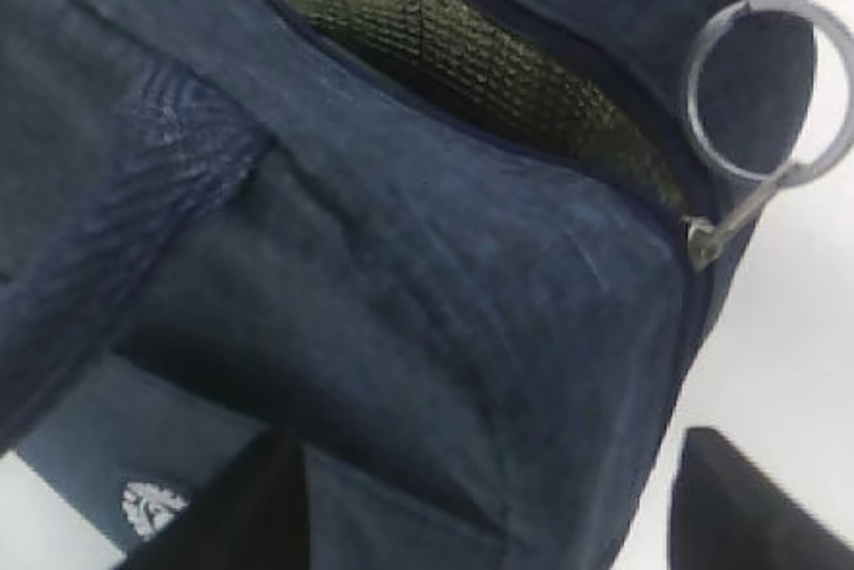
Q: What planar nudge makes the fingers point straight at the navy lunch bag at [418, 279] in millimetres?
A: 9 to the left; 29 up
